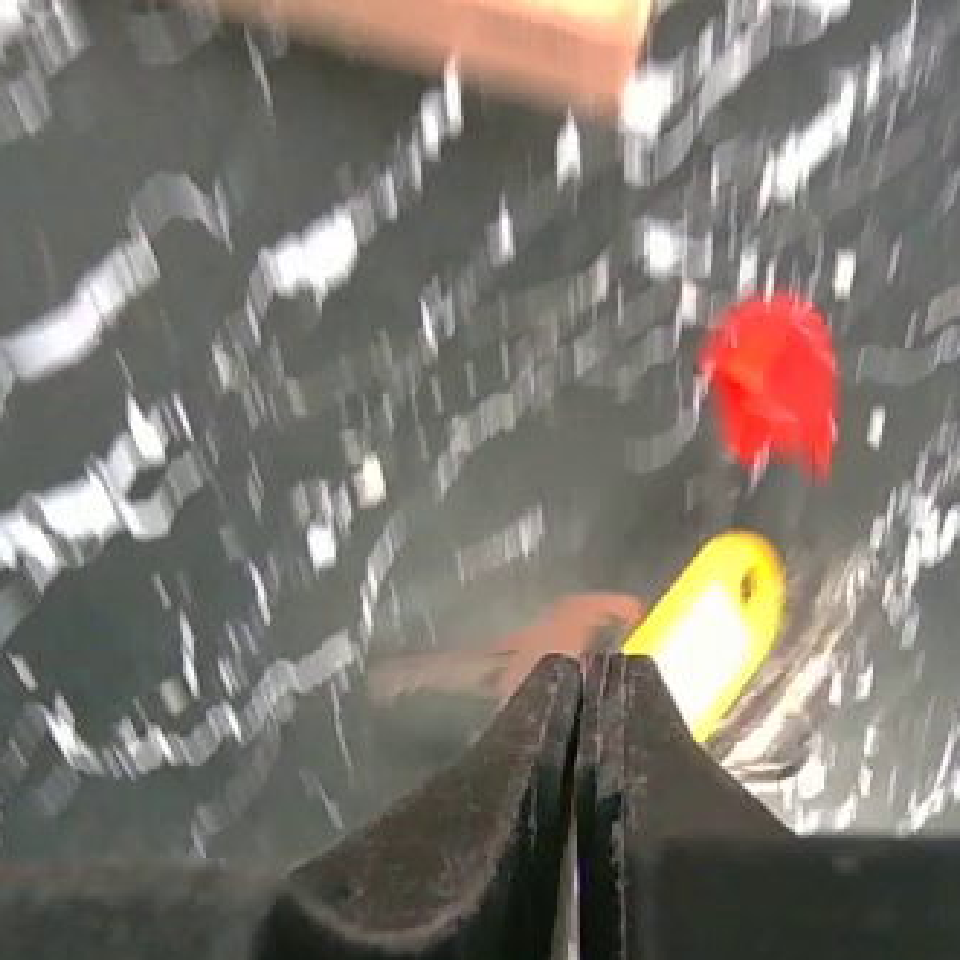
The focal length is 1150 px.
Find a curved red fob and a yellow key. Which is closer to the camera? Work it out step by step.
Curved red fob: at (767, 358), depth ≈ 33.4 cm
Yellow key: at (709, 633), depth ≈ 17.3 cm
Depths: 17.3 < 33.4
Closer: yellow key
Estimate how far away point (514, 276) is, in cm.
33.1
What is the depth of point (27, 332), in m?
0.309
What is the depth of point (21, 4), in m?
0.327
